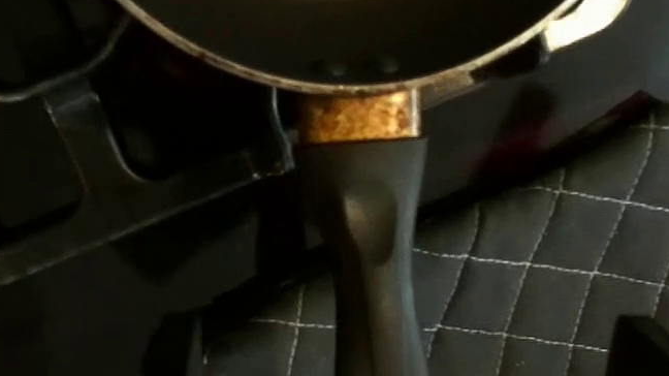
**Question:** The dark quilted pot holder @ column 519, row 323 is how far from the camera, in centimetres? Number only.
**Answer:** 35.2

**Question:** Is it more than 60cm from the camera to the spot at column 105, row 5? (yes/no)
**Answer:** no

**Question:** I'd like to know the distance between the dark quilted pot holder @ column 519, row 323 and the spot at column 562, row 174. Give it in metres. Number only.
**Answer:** 0.070

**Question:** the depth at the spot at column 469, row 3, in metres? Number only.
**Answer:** 0.263

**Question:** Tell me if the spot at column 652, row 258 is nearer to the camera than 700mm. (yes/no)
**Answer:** yes

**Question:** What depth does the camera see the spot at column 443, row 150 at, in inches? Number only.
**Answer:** 13.5

